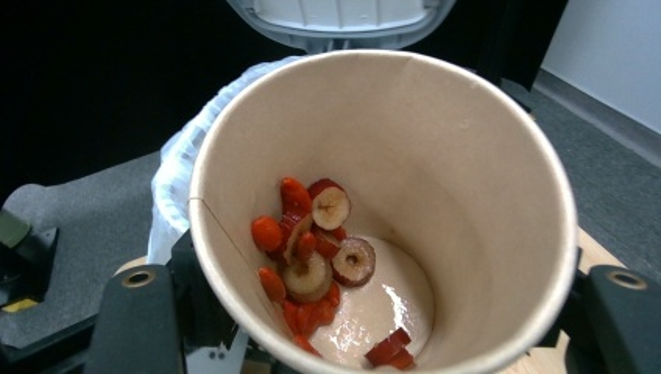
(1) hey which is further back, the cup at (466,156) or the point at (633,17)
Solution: My answer is the point at (633,17).
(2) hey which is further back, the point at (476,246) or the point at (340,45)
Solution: My answer is the point at (340,45).
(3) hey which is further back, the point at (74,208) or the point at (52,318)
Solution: My answer is the point at (74,208).
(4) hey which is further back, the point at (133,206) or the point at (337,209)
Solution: My answer is the point at (133,206).
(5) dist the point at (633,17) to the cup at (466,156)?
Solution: About 1593 mm.
